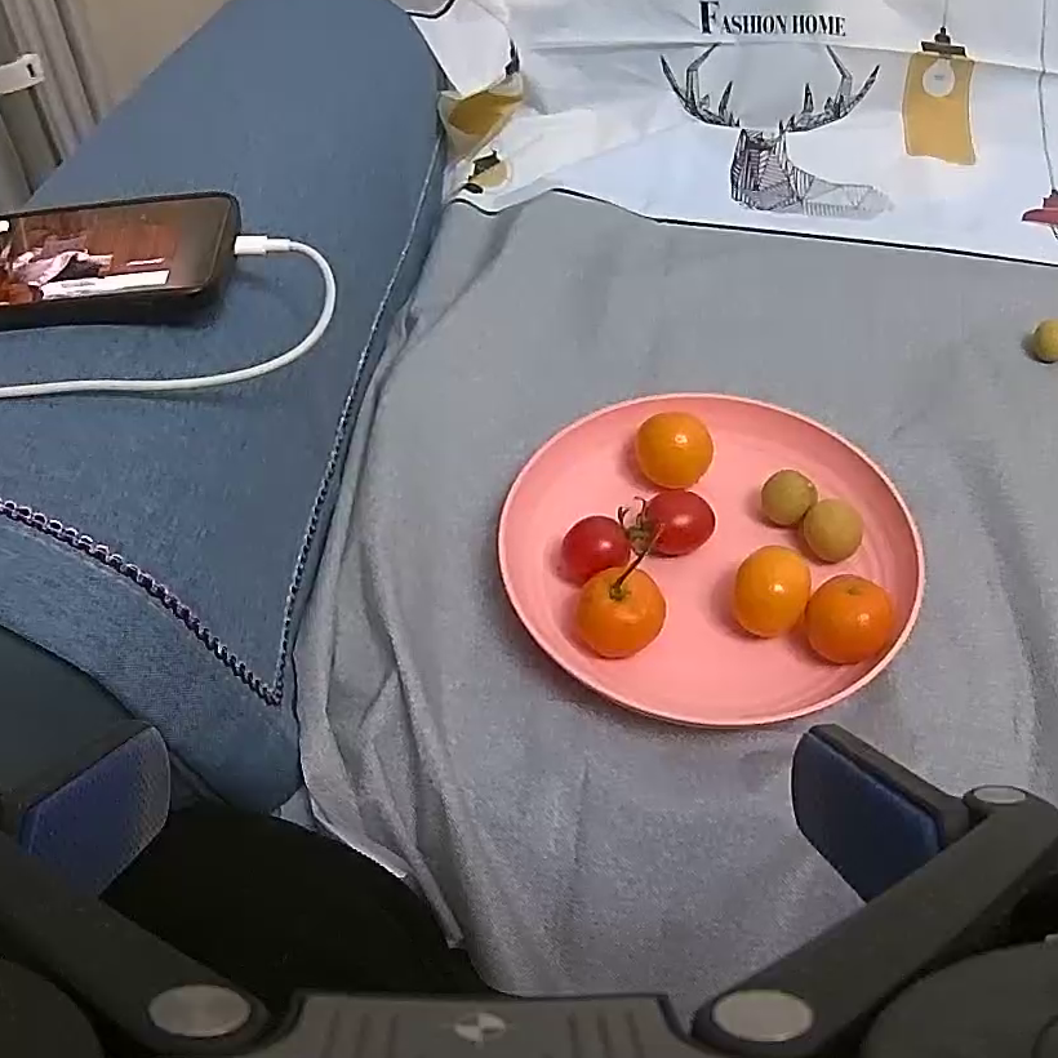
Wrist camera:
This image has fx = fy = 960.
### will need to grip the pink plate, how wide is it
Use inches. Number only.
7.9

### Which one is deeper in the image, the blue armrest at x=150, y=542 or the red tomato at x=594, y=542?
red tomato

### Estimate depth: the phone. Use inches. Number only.
14.6

### Along the viewing direction, how far away is the pink plate? Use inches. Number only.
16.1

